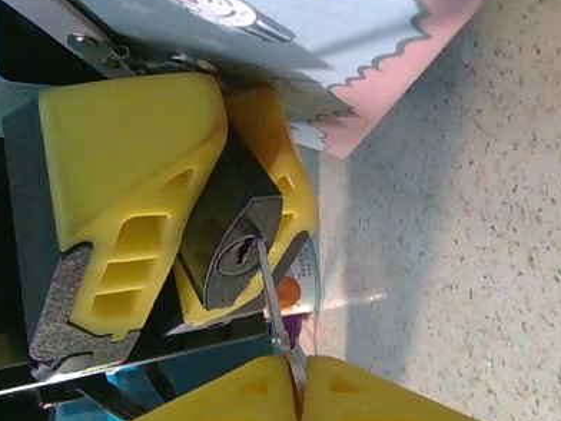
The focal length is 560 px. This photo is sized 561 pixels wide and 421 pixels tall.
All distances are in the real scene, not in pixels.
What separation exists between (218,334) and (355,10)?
12.5cm

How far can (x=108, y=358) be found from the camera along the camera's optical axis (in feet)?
0.463

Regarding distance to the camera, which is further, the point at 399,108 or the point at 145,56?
the point at 399,108

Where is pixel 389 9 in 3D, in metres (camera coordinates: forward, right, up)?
(0.059, 0.012, 0.022)

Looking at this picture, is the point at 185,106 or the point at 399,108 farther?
the point at 399,108

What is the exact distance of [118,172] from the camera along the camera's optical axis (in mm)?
105

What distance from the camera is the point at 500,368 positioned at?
8.28 inches

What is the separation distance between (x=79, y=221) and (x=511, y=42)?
14.4 cm

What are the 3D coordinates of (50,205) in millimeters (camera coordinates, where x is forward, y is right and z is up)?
(110, -45, 1)

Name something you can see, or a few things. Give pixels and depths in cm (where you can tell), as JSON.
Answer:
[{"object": "thin key", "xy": [275, 320]}, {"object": "padlock", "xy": [229, 226], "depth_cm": 10.8}]

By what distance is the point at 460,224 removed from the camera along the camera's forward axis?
0.746ft

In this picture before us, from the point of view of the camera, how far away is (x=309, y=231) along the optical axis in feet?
0.455

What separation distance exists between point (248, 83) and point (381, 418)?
0.072m

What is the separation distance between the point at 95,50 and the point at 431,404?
0.096 metres

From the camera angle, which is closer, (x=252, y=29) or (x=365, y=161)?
(x=252, y=29)

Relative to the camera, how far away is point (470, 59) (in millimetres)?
201

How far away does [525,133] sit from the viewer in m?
0.174

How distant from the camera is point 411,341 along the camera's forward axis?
297 millimetres
